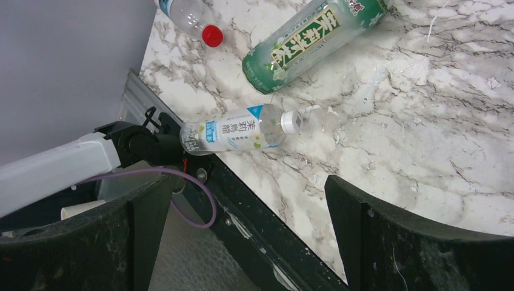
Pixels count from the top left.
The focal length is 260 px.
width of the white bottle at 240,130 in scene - 5.8 centimeters
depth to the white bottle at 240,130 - 35.7 centimeters
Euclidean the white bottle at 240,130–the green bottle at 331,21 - 17.0 centimeters
